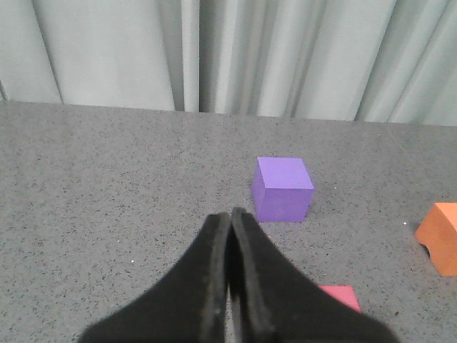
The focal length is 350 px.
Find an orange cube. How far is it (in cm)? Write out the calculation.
Location: (437, 232)
Endpoints: (435, 203), (435, 267)
Size in the image = 267 - 203 = 64 px
True size ~ 7.6 cm
Distance = focal length * true size / size in the image = 350 * 7.6 / 64 = 41.6 cm
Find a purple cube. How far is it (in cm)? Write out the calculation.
Location: (283, 189)
Endpoints: (282, 158), (282, 221)
Size in the image = 221 - 158 = 63 px
True size ~ 8.1 cm
Distance = focal length * true size / size in the image = 350 * 8.1 / 63 = 45.0 cm
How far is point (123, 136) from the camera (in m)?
0.57
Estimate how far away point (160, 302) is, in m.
0.07
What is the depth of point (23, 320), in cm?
32.5
